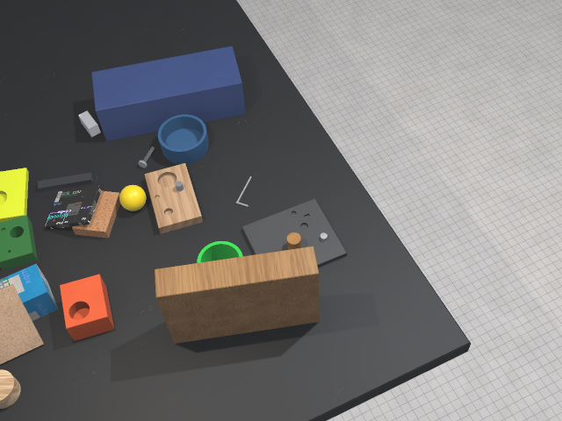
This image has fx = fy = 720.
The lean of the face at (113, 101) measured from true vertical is 90 deg.
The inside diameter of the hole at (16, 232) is 0.8 inches.
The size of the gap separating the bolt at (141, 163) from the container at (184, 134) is 0.4 inches.
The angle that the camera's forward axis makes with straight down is 35 deg.
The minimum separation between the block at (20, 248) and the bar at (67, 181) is 2.3 inches.
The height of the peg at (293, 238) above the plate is 0.8 inches.
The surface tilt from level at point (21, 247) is 0 deg.
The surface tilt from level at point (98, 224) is 0 deg.
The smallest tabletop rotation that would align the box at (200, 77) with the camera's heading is 81 deg.
